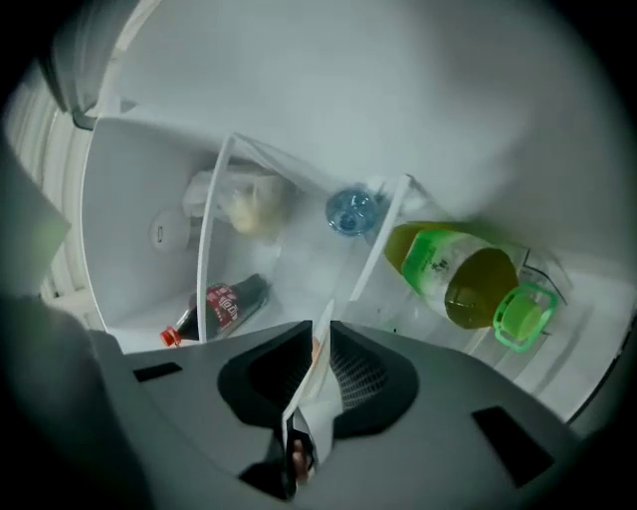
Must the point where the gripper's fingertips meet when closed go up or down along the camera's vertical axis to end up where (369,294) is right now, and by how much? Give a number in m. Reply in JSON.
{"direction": "down", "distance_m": 0.076}

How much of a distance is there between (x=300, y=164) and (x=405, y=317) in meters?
0.431

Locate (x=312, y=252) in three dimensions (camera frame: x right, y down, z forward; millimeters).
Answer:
(-17, 9, 432)

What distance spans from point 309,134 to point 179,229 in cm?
37.0

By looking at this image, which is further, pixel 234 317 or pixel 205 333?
pixel 234 317

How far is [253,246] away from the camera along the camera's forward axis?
465 millimetres

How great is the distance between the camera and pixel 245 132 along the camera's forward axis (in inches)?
5.37

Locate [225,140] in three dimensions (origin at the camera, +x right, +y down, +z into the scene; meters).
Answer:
(-0.109, -0.128, 0.139)

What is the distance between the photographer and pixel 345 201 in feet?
0.652

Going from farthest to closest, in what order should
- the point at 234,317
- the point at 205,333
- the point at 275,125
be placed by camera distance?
the point at 234,317 > the point at 205,333 > the point at 275,125

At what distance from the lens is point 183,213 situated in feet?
0.931

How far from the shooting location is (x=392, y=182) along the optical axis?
148 mm

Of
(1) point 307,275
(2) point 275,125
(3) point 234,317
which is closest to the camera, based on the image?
(2) point 275,125

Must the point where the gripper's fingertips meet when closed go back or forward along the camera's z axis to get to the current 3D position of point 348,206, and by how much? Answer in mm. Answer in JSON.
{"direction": "forward", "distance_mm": 93}

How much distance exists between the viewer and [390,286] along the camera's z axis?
0.389 m

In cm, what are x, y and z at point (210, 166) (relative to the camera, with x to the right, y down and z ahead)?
(-23.2, -17.9, 26.2)

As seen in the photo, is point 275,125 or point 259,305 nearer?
point 275,125

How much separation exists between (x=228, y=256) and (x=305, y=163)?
41.1cm

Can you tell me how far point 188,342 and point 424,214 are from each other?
0.521m

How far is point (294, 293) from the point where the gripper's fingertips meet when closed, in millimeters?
378

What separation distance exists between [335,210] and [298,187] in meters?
0.219

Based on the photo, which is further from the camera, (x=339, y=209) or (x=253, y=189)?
(x=253, y=189)

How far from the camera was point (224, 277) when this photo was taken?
1.542 ft

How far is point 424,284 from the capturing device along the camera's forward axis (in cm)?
13.9

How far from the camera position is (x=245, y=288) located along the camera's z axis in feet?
1.229

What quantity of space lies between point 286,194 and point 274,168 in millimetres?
89

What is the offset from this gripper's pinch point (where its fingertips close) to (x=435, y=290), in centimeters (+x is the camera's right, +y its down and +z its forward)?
(12.0, -1.4, 1.4)
